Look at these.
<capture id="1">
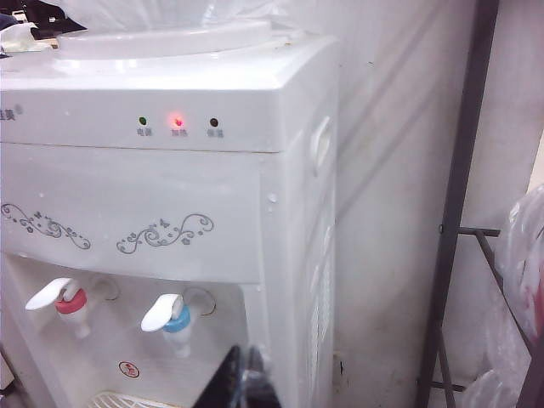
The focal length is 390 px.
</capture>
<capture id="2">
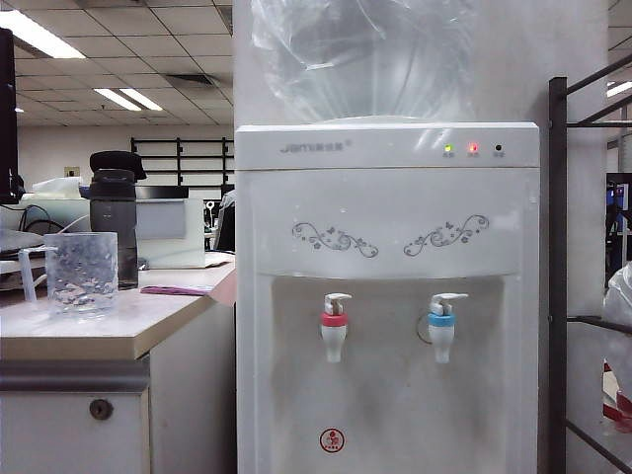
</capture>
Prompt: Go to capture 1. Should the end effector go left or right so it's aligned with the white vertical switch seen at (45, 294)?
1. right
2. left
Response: 2

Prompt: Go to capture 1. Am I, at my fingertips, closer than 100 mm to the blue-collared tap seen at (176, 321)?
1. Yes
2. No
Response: 2

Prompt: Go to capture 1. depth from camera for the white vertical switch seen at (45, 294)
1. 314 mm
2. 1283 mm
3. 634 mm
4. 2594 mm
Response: 1

